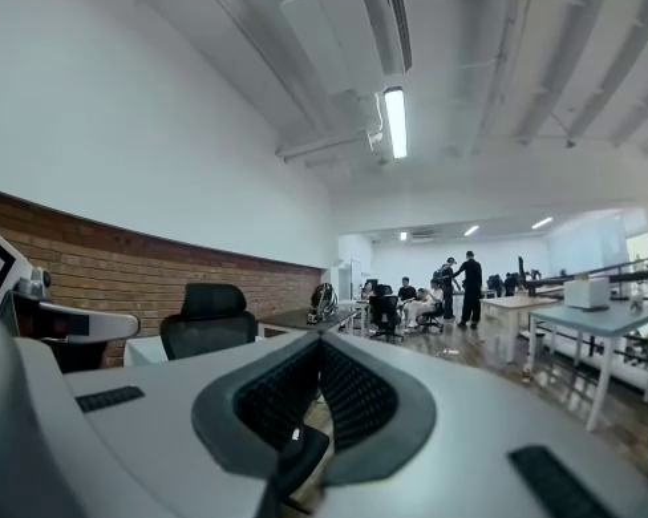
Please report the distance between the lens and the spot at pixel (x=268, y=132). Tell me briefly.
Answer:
Estimated at 2.01 m.
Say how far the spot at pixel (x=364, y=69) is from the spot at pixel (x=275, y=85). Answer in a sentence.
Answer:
That's roughly 0.93 m.
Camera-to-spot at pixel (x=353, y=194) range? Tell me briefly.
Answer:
3.57 m.
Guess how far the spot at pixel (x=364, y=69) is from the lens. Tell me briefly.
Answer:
Estimated at 1.10 m.
